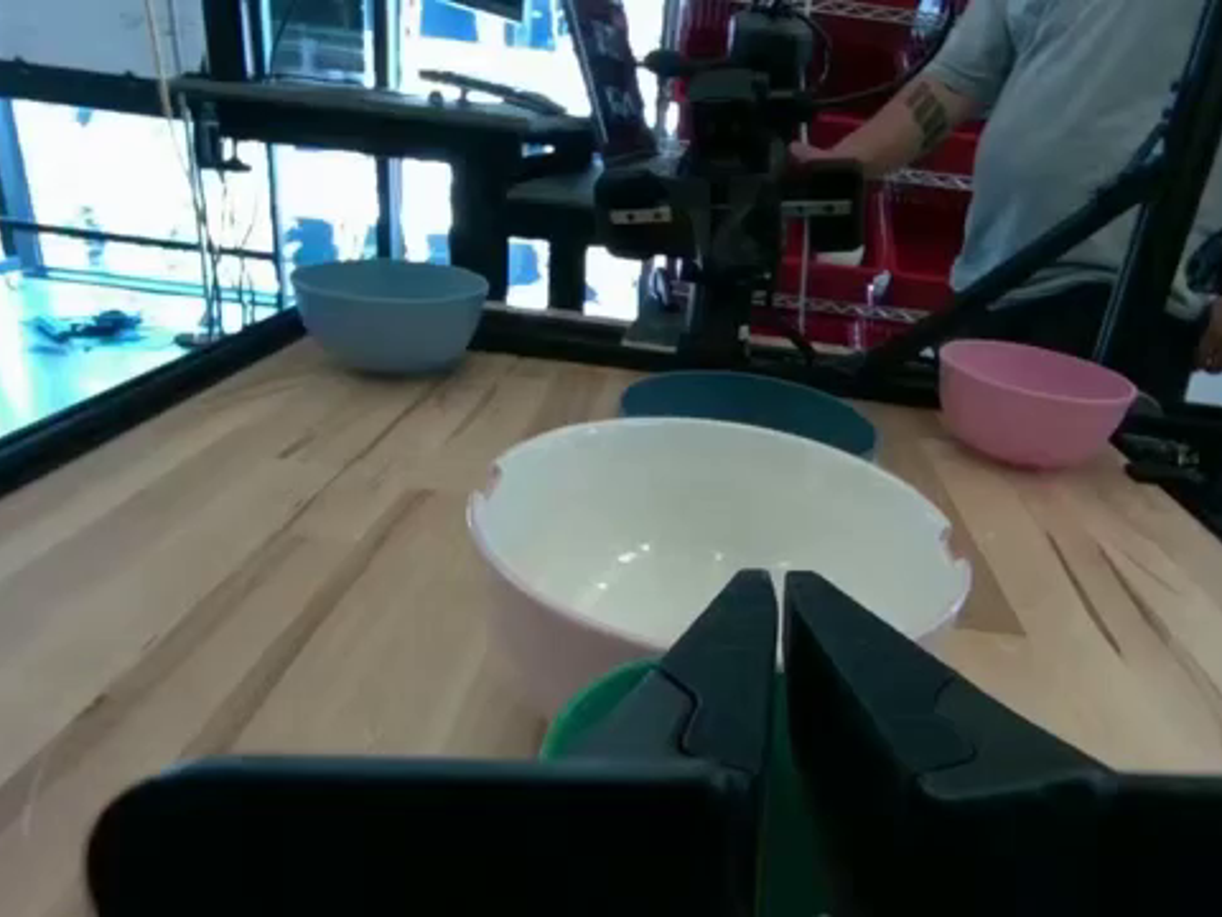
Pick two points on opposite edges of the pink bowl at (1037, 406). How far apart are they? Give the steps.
Real span ~ 13.1 cm
Opposite edges: (940, 387), (1117, 426)
Span in the image = sqrt((1117 - 940)**2 + (426 - 387)**2) = 181 px
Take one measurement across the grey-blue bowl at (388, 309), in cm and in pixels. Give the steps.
Real span ~ 13.1 cm
Opposite edges: (301, 317), (479, 317)
Span in the image = 479 - 301 = 178 px
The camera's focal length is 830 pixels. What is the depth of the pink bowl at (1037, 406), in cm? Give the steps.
Distance = focal length * real span / span in the image = 830 * 13.1 / 181 = 60.1 cm
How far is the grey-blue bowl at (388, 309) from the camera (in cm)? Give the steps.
Distance = focal length * real span / span in the image = 830 * 13.1 / 178 = 61.1 cm
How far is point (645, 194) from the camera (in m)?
0.585
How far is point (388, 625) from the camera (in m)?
0.369
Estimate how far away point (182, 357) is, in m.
0.590
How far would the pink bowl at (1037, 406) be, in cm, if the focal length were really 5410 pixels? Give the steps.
Distance = focal length * real span / span in the image = 5410 * 13.1 / 181 = 391.6 cm
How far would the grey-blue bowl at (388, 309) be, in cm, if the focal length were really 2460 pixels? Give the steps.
Distance = focal length * real span / span in the image = 2460 * 13.1 / 178 = 181.0 cm
